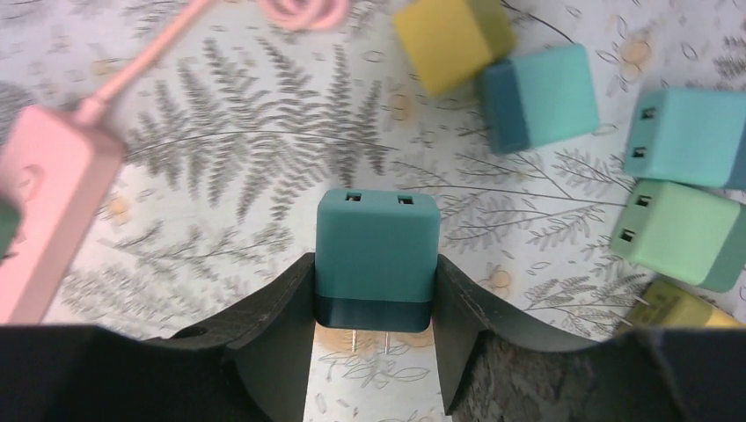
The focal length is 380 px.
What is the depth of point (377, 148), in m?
0.204
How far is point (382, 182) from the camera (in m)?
0.206
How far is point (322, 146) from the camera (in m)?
0.207
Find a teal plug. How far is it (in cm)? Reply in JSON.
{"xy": [679, 232], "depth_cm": 16.7}
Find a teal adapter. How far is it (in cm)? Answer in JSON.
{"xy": [376, 224], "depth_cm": 12.0}
